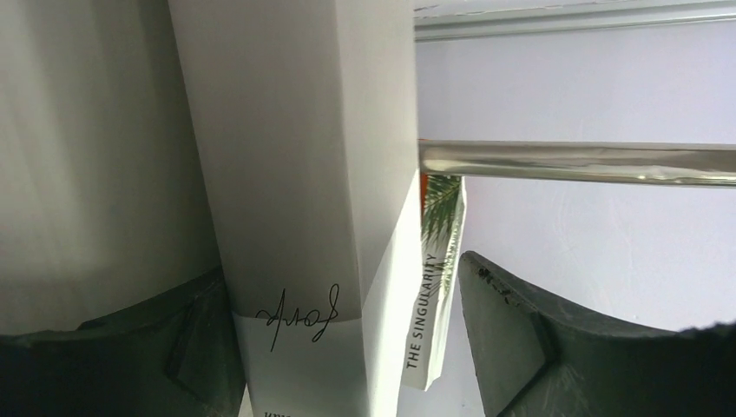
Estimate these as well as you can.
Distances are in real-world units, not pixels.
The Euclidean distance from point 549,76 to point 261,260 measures 60 cm.
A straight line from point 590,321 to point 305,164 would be 7 cm long.
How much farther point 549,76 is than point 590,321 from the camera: 49 cm.
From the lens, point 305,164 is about 9 cm away.
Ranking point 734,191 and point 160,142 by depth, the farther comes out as point 734,191.
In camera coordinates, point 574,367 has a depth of 7 cm.
